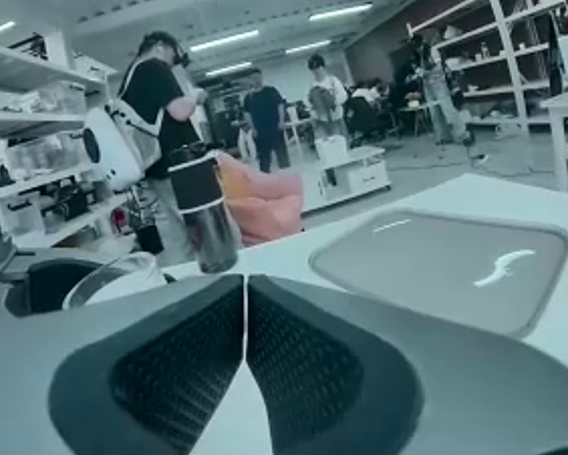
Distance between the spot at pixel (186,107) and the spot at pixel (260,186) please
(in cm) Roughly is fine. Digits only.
89

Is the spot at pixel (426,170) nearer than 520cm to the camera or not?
yes

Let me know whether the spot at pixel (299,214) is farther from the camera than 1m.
yes

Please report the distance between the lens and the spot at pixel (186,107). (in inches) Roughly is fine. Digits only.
52

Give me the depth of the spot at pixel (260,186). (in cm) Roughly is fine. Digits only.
211

